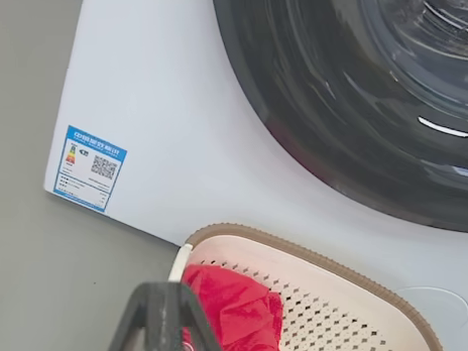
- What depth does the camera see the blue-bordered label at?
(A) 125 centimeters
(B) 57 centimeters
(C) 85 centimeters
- (B) 57 centimeters
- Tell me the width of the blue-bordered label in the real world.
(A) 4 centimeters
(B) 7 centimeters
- (B) 7 centimeters
